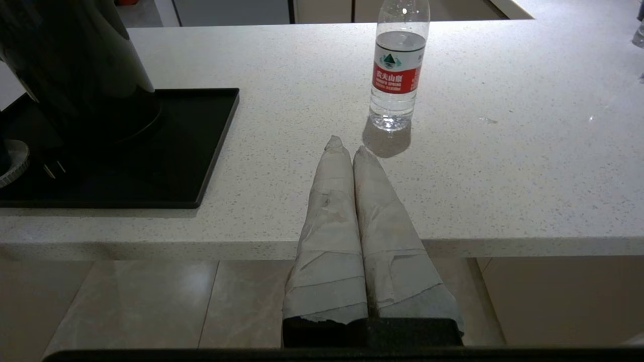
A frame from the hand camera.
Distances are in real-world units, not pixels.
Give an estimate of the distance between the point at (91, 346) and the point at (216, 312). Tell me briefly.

They're about 40.6 cm apart.

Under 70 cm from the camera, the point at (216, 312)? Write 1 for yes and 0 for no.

0

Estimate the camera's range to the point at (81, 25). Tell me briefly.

The depth is 34.4 cm.

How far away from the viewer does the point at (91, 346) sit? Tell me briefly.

Roughly 104.9 cm from the viewpoint.

